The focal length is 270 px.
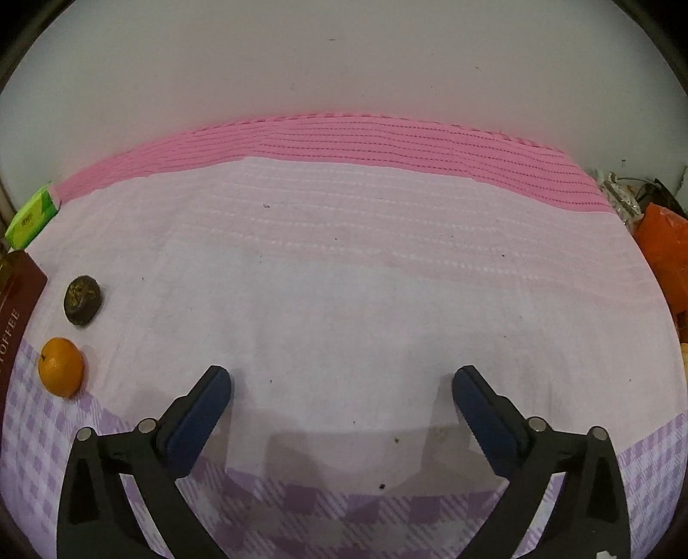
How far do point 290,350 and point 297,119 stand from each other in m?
0.33

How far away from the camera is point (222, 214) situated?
0.18 m

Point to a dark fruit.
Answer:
(83, 298)

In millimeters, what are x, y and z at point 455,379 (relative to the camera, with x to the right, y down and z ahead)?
(49, 37, 102)

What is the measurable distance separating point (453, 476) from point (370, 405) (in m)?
0.05

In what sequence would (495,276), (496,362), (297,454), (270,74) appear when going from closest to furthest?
(297,454) → (496,362) → (495,276) → (270,74)

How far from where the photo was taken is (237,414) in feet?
0.33

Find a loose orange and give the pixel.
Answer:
(60, 367)

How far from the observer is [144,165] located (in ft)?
0.88

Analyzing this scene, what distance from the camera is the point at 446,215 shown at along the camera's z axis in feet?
0.59

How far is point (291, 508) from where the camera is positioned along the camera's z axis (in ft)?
0.25

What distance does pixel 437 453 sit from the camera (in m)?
0.09

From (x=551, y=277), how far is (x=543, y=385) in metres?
0.09

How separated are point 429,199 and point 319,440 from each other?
0.18 meters

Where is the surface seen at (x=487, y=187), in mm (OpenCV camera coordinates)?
(138, -100, 208)

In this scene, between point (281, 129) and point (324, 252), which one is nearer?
point (324, 252)

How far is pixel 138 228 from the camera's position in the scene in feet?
0.59

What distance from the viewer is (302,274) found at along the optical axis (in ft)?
0.48

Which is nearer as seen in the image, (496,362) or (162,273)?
(496,362)
